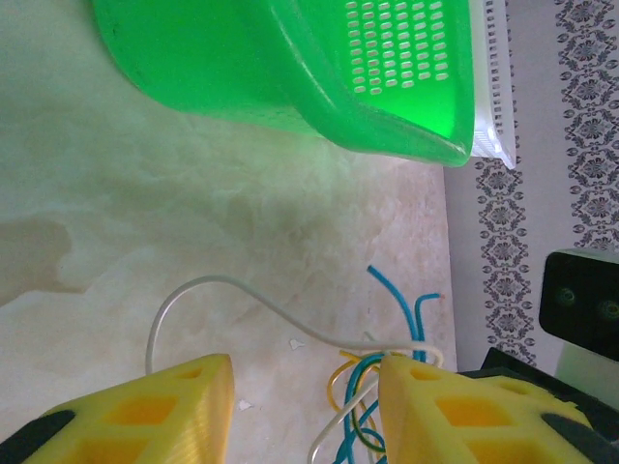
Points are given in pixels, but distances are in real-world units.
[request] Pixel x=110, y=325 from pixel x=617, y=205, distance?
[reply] ~26.5 inches
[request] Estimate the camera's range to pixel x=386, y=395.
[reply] ~3.4 inches
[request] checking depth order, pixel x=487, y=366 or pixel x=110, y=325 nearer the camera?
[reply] pixel x=110, y=325
